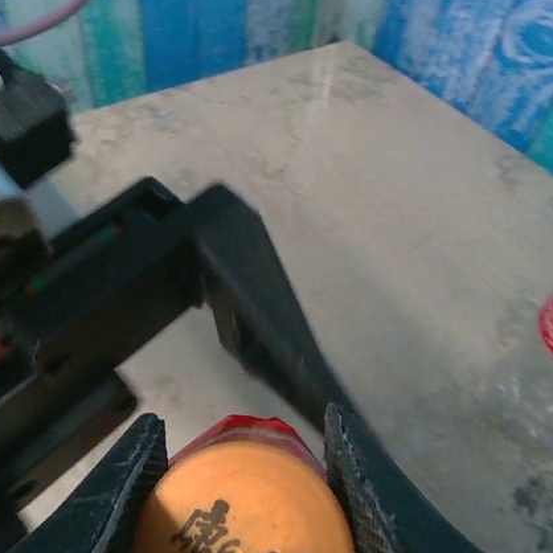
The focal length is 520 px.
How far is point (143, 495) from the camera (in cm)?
7.6
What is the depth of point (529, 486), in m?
0.356
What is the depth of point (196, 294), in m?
0.165
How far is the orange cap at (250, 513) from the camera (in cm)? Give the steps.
Real span ≈ 2.8 cm
Endpoints: (142, 513), (343, 513)
Span in pixels = 343 - 142 = 201 px
Distance = focal length * real span / span in pixels = 520 * 2.8 / 201 = 7.2 cm
